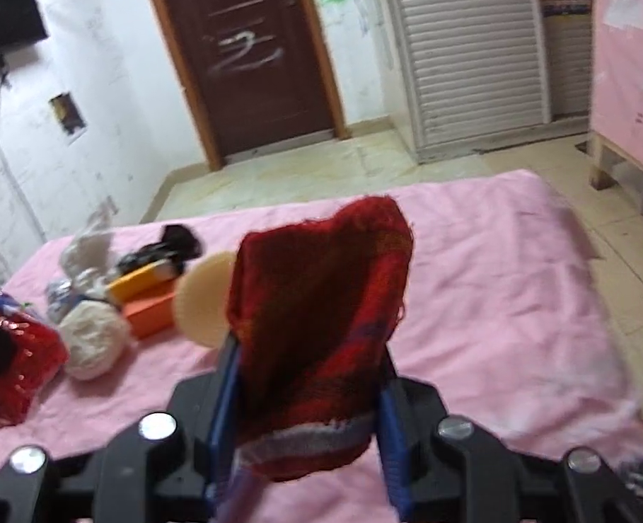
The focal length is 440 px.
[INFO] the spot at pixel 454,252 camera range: 28.8 centimeters.
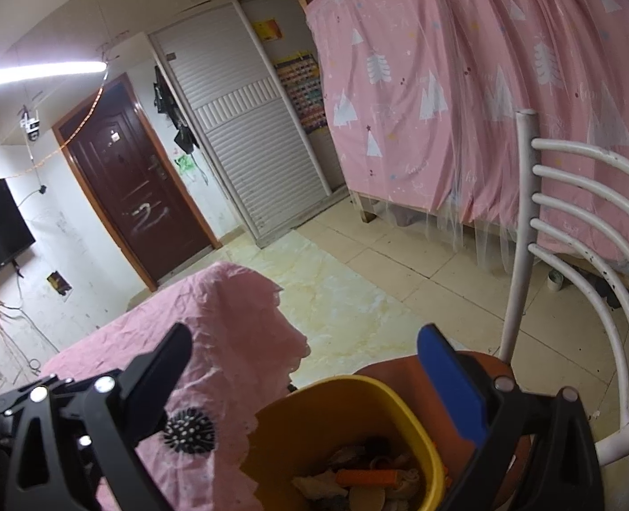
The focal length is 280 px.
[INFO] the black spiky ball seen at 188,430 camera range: 18.0 centimeters.
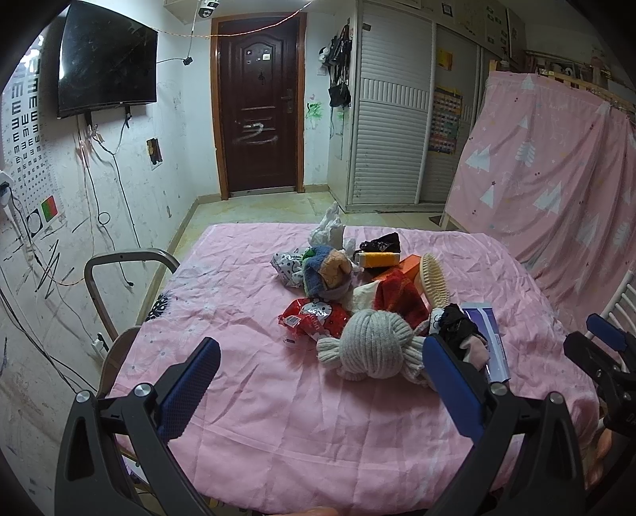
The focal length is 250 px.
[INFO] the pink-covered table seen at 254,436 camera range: 15.1 centimeters.
